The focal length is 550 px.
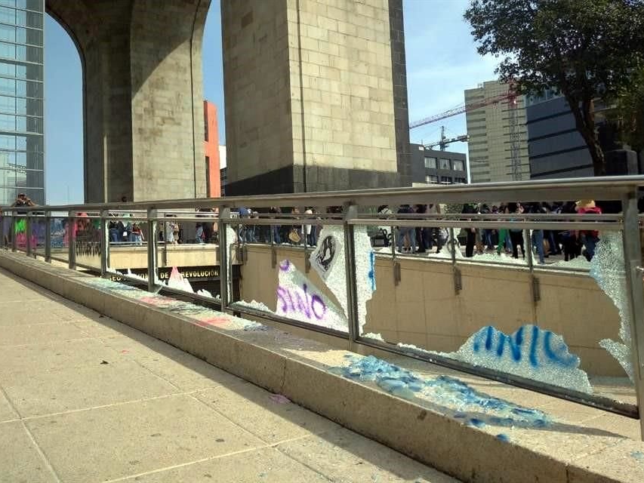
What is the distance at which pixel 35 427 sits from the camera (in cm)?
288

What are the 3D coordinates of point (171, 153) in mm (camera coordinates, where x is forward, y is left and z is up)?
(28296, 7726, 4521)

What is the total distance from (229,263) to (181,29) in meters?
27.0

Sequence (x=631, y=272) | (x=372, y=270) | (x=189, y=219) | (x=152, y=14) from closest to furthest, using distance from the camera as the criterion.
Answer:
(x=631, y=272) → (x=372, y=270) → (x=189, y=219) → (x=152, y=14)

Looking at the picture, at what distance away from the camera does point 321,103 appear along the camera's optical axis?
51.4 ft

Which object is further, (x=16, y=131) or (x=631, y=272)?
(x=16, y=131)

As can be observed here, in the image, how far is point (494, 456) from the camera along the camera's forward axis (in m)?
2.20

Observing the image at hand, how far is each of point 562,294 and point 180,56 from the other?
29161 mm

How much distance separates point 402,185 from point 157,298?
13.6m

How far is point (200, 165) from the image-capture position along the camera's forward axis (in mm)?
29481

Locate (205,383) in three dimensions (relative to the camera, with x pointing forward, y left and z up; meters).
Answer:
(3.63, 0.77, -0.94)

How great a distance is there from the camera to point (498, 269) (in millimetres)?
3320

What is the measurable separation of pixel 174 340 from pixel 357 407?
2.21 meters

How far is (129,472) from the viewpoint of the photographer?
94.5 inches

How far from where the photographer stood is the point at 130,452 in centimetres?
259

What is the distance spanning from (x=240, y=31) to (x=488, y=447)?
1691 centimetres

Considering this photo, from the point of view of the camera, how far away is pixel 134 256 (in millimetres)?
6773

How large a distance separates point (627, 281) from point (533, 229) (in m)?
0.47

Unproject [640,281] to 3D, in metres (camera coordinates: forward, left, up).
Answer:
(2.24, -1.28, -0.16)

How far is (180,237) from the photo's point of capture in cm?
655

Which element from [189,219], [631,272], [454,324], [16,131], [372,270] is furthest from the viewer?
[16,131]

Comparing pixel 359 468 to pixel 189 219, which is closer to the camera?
pixel 359 468
